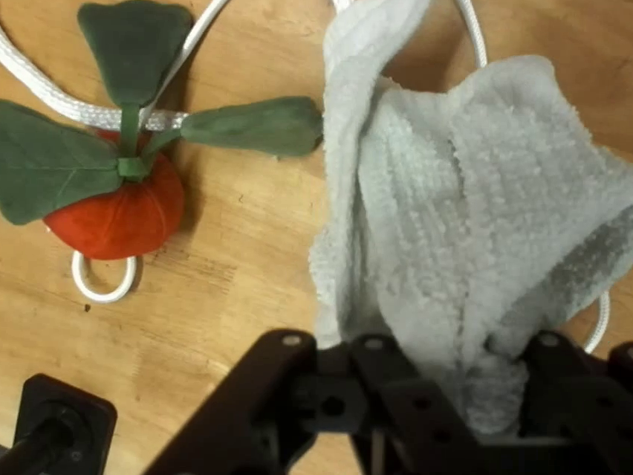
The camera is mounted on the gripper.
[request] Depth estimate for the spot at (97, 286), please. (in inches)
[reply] approximately 16.4 inches
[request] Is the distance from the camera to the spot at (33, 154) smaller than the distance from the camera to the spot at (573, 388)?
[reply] no
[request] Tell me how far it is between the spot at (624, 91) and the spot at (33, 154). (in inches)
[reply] approximately 12.7 inches
